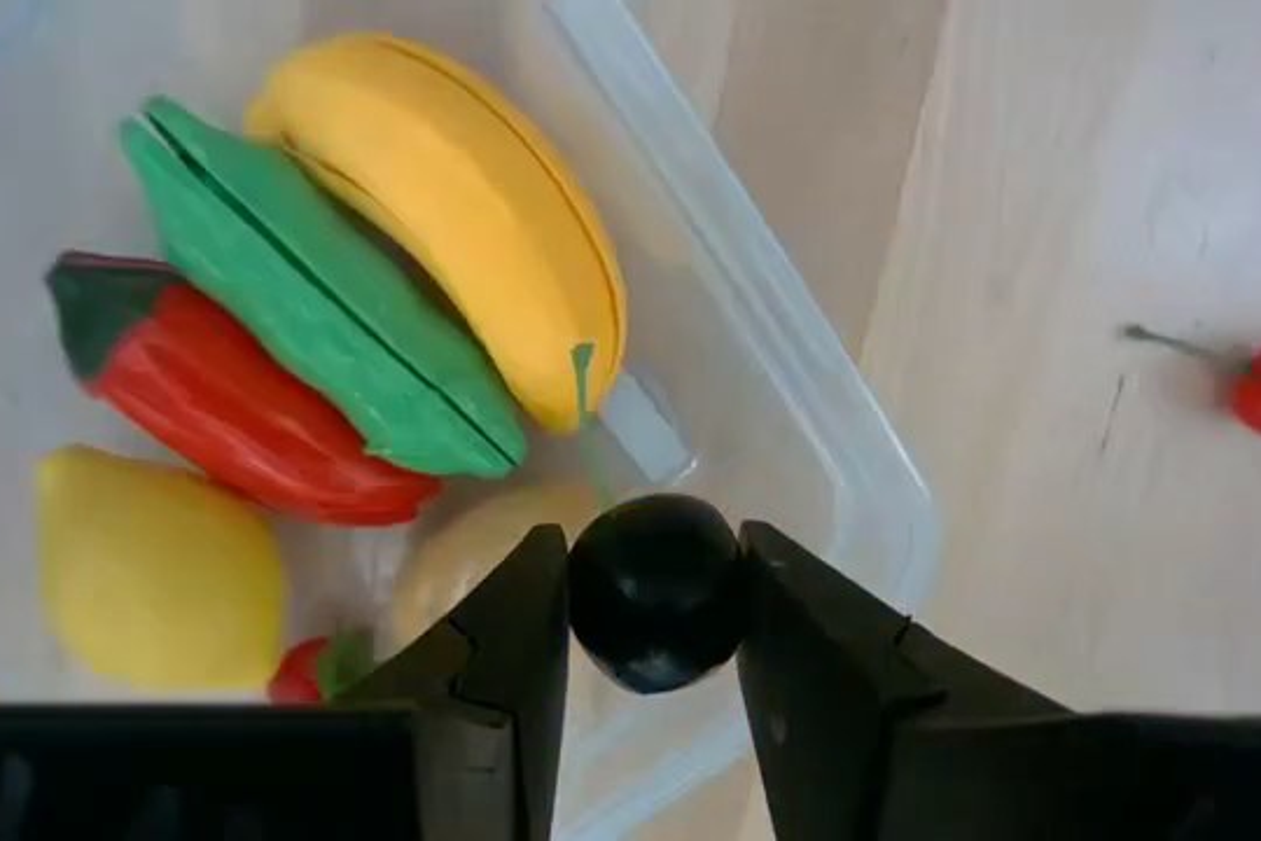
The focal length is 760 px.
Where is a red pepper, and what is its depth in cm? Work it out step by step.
Pixel: (232, 409)
Opposite edges: (52, 269), (378, 524)
Span in pixels = sqrt((378 - 52)^2 + (524 - 269)^2) = 414 px
True span ≈ 7.9 cm
Distance from the camera = focal length * true span / span in pixels = 760 * 7.9 / 414 = 14.5 cm
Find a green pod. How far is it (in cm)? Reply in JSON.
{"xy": [311, 279], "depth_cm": 14.2}
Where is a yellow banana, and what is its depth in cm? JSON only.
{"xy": [463, 199], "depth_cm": 13.9}
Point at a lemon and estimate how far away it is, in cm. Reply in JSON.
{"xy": [159, 561], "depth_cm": 14.4}
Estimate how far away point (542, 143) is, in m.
0.148
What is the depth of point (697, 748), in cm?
21.1
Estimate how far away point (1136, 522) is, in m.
0.209
